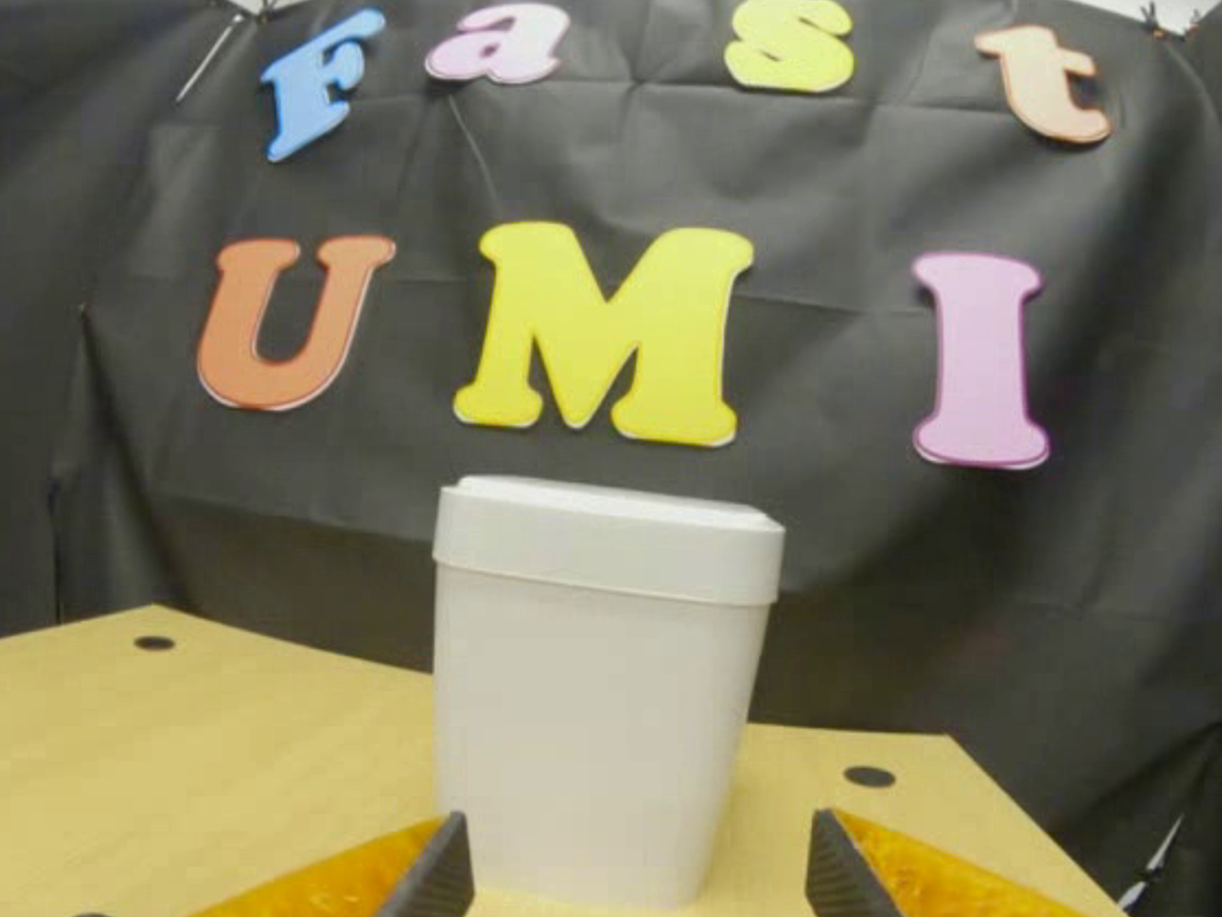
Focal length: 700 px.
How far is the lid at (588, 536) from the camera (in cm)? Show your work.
Real span: about 19.1 cm
Endpoints: (439, 517), (779, 561)
Span in the image = sqrt((779 - 439)^2 + (561 - 517)^2) = 343 px
Depth = focal length * real span / span in the image = 700 * 19.1 / 343 = 39.0 cm
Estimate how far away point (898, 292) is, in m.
0.775
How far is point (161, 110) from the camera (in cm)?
80.2
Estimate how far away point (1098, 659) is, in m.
0.736
